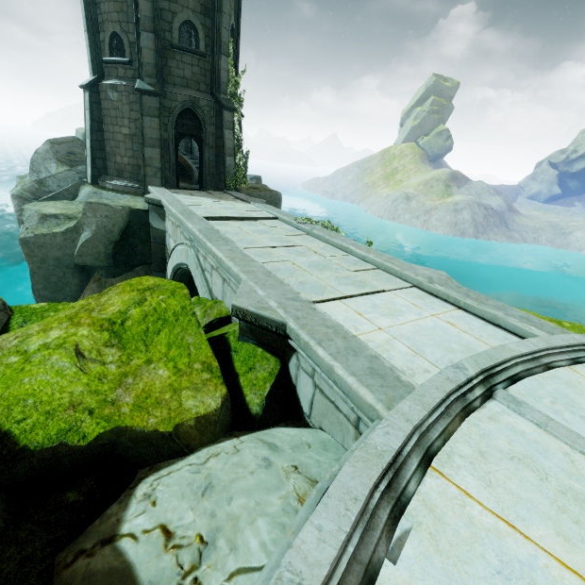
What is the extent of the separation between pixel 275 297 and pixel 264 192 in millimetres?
12086

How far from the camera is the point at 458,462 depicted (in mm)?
2523

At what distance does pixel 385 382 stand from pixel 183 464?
216cm

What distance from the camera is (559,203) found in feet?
197

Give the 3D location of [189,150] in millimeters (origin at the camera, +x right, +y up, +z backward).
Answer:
(-6755, 9297, -19590)

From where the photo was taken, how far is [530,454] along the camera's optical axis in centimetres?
269

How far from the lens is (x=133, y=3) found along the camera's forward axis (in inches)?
452

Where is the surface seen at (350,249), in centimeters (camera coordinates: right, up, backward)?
(152, 113, -788)

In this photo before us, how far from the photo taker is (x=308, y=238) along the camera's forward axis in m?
9.08

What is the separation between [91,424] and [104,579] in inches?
46.2

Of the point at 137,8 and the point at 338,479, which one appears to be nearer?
the point at 338,479

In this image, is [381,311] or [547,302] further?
[547,302]

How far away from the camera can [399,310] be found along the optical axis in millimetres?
5262

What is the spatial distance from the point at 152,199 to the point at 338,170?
2643 inches

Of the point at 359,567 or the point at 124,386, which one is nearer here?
the point at 359,567

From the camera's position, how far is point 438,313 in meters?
5.35

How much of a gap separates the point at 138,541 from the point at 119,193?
49.8 ft

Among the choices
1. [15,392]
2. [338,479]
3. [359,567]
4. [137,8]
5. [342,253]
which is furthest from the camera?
[137,8]

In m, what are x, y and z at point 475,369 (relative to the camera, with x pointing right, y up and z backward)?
(2.07, -0.87, -3.45)

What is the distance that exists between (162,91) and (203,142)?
8.53ft

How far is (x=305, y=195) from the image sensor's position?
68178 millimetres

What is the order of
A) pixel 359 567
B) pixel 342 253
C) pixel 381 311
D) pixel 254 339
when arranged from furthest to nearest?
pixel 342 253
pixel 381 311
pixel 254 339
pixel 359 567

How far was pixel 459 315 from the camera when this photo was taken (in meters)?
5.38
